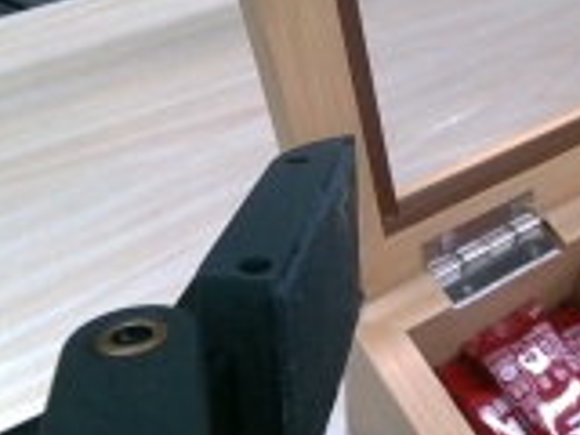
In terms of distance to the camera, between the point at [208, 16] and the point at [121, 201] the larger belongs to the point at [208, 16].
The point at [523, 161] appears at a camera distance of 215 mm.
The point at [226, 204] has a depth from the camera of 330 mm.
